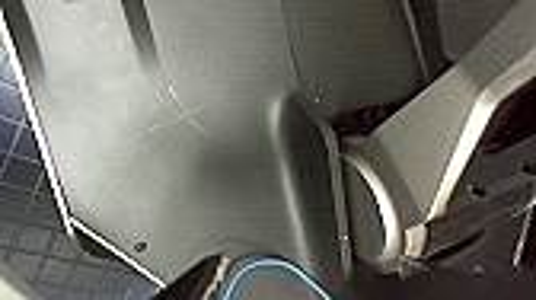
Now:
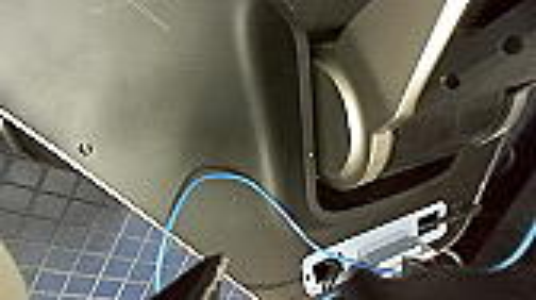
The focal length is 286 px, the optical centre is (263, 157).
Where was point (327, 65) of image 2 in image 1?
[355, 161]
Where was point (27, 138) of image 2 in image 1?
[92, 242]
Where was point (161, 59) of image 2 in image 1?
[205, 161]
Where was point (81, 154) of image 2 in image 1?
[137, 252]
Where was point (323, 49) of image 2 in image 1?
[352, 147]
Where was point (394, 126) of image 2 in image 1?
[425, 219]
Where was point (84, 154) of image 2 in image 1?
[139, 252]
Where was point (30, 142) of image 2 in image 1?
[94, 245]
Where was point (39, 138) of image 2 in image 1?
[102, 241]
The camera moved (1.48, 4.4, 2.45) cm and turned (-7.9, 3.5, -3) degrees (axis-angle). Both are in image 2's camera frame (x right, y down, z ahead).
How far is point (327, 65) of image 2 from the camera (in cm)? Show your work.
Match in image 1: (355, 161)
Lens distortion: small
With the camera's turn undone = (355, 161) rotated by (7.9, -3.5, 3) degrees = (337, 126)
Parallax in y = 126 - 65 = 61 px
Pixels from centre = 126 - 157 = -31 px
Depth = (focal length * move down - pixels from centre * move ahead) / parallax = (286 * 4.4 - (-31) * 2.45) / 61 = (1258.4 - (-75.95)) / 61 = 1334.35 / 61 = 21.9 cm
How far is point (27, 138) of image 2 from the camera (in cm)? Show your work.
Match in image 1: (92, 242)
Lens distortion: small
With the camera's turn undone = (92, 242) rotated by (7.9, -3.5, 3) degrees = (70, 194)
Parallax in y = 194 - 138 = 56 px
Pixels from centre = 194 - 157 = 37 px
Depth = (focal length * move down - pixels from centre * move ahead) / parallax = (286 * 4.4 - 37 * 2.45) / 56 = (1258.4 - 90.65) / 56 = 1167.75 / 56 = 20.9 cm
